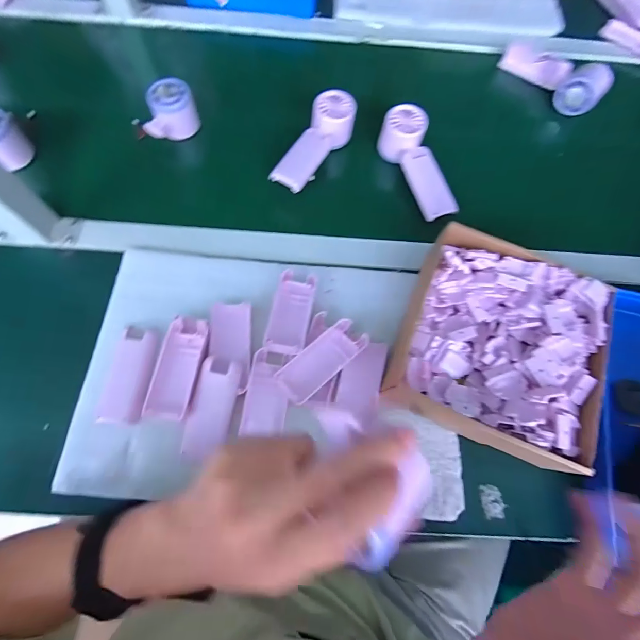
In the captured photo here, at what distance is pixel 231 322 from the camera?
0.405 meters

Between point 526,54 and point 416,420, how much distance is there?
62.8 cm

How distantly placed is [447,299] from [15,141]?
59.6 cm

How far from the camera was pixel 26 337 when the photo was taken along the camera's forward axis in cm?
56.2

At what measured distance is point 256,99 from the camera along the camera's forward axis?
0.805 m

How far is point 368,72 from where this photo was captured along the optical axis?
0.811 meters

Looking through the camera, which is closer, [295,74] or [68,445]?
[68,445]

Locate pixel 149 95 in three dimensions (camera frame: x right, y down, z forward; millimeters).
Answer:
(-231, -305, 489)

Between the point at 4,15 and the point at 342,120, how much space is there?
2.071ft

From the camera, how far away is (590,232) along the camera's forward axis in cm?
94.8

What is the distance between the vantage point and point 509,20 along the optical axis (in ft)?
2.162

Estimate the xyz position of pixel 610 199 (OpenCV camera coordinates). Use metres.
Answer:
(0.728, -0.303, 0.903)

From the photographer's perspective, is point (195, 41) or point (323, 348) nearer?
point (323, 348)

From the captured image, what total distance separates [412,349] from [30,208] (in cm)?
47.5

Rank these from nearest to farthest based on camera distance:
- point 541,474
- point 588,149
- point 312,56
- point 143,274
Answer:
point 541,474
point 143,274
point 312,56
point 588,149

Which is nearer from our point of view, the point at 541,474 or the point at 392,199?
the point at 541,474

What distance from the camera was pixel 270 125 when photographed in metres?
0.850

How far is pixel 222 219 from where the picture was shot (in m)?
0.901

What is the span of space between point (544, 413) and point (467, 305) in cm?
13.2

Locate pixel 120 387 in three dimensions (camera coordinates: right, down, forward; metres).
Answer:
(-0.211, 0.071, 0.381)

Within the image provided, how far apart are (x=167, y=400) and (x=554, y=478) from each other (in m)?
0.398

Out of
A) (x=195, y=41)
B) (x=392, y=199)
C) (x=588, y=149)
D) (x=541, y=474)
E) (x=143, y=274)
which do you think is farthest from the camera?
(x=588, y=149)

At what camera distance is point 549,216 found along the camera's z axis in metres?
1.047
